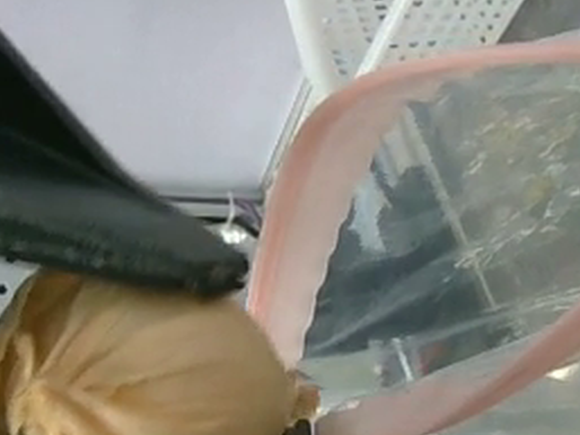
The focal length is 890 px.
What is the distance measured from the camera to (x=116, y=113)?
2.826 feet

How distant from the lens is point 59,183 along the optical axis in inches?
4.94

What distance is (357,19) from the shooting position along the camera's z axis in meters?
0.634

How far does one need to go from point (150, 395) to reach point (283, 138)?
0.829 meters

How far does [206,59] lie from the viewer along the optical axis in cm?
83.7

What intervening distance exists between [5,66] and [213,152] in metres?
0.782

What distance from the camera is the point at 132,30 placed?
794mm

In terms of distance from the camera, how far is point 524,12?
56.1 cm

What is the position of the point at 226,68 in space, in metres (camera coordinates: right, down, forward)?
(-0.058, -0.137, 0.851)

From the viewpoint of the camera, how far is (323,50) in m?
0.609

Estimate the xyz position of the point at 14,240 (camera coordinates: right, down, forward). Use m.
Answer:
(-0.035, 0.003, 0.114)

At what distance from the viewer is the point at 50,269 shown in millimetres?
117

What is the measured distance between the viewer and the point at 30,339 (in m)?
0.113

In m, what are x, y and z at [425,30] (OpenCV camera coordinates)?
(0.079, -0.107, 0.525)
